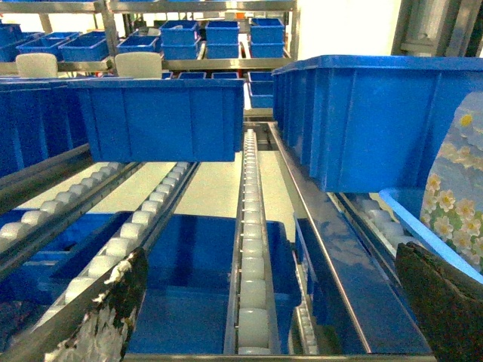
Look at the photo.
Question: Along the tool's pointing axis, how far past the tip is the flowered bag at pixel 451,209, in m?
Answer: I'd say 0.156 m.

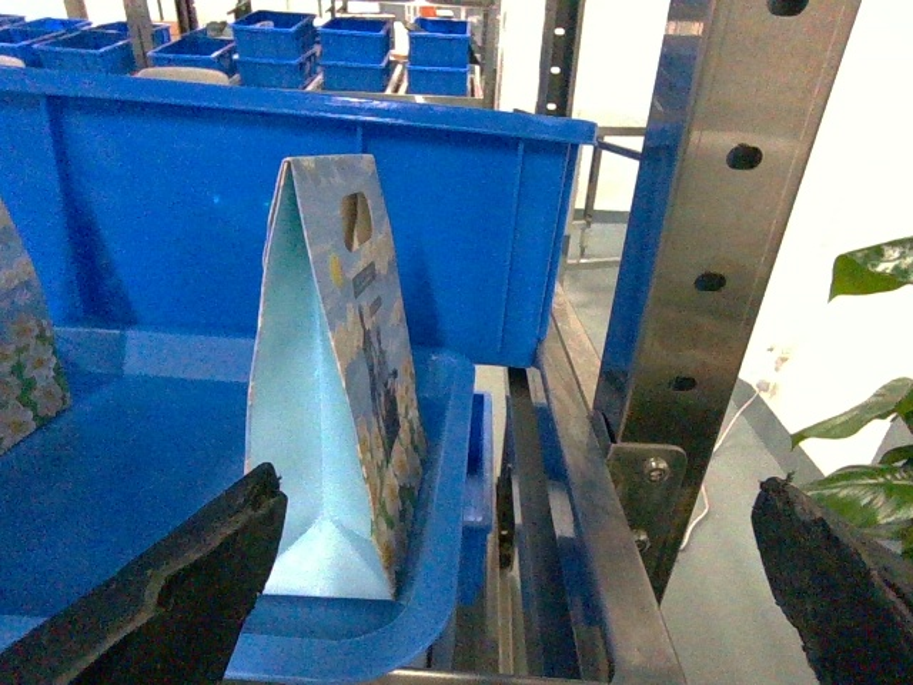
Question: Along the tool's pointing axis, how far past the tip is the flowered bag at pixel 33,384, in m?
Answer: I'd say 0.186 m.

